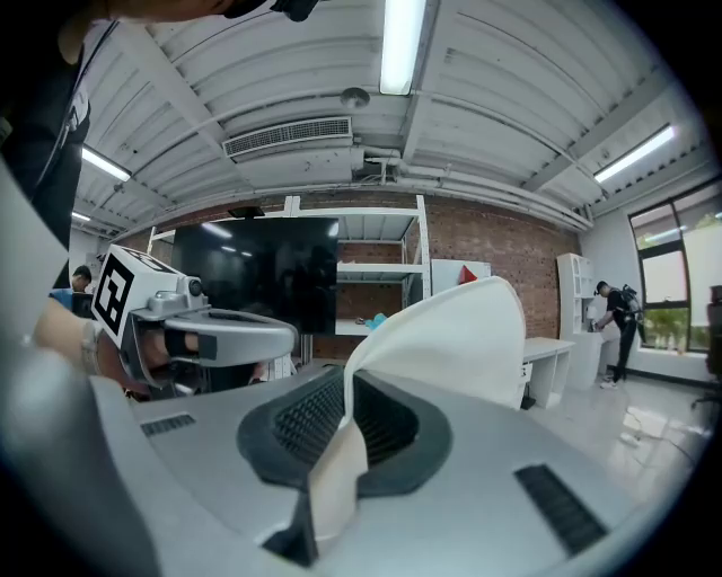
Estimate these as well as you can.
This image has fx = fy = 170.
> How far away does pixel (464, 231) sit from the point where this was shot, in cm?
Around 178.2cm
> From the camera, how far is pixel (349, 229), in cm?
Around 148.9cm
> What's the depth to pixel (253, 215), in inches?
Around 40.5in
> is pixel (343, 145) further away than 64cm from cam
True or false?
True
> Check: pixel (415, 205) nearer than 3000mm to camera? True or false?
True
